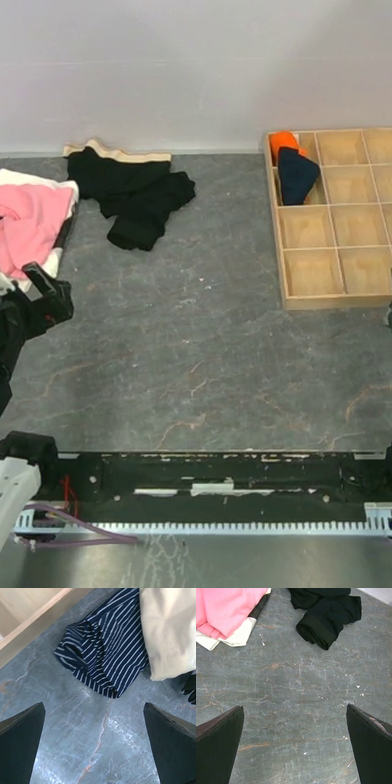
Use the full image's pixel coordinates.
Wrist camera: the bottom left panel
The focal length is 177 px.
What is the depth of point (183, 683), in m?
0.25
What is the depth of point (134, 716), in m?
0.24
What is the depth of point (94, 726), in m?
0.23
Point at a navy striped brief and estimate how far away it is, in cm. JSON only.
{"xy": [107, 649], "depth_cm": 19.3}
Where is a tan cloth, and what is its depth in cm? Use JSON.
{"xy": [176, 629], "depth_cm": 19.6}
